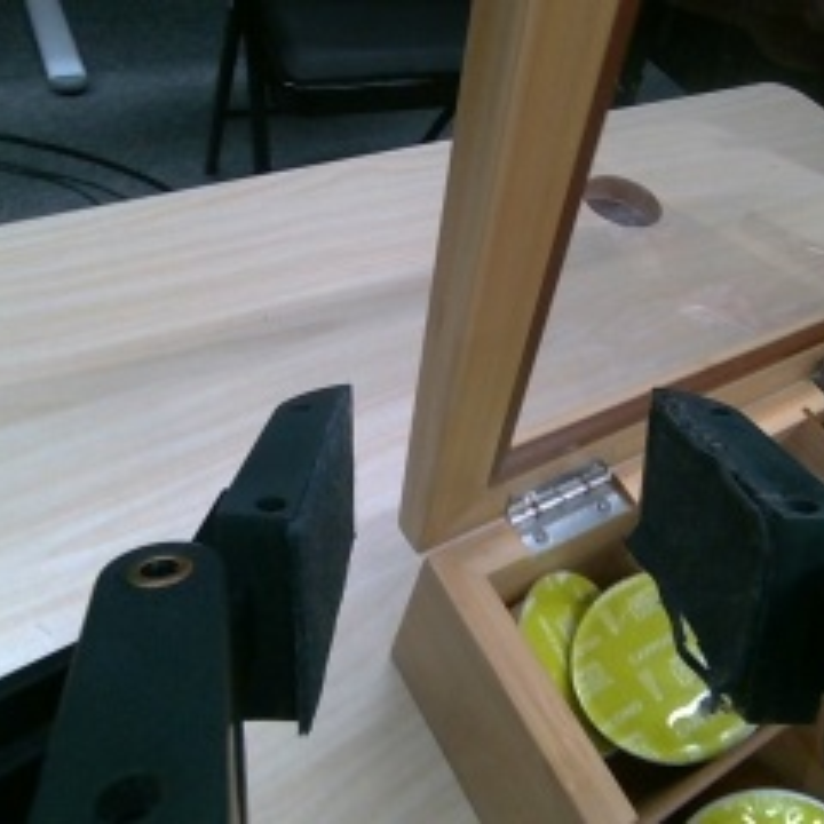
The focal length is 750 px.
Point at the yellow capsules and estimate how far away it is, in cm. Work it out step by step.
Pixel: (640, 671)
Endpoints: (591, 608), (696, 760)
Apparent size = √((696 - 591)² + (760 - 608)²) = 185 px
Physical size ≈ 4.8 cm
Depth = focal length · physical size / apparent size = 750 · 4.8 / 185 = 19.5 cm
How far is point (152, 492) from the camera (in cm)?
27.8
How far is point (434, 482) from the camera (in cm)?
18.5
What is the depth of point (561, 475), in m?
0.214
